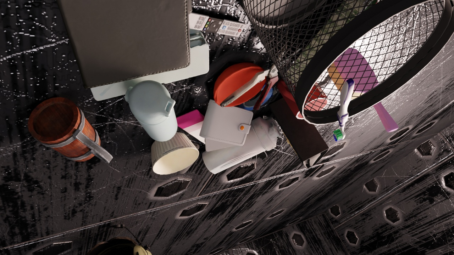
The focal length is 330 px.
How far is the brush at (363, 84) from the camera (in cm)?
75.5
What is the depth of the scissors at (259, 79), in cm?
67.5
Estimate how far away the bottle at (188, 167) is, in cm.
86.4
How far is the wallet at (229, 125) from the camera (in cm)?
75.0
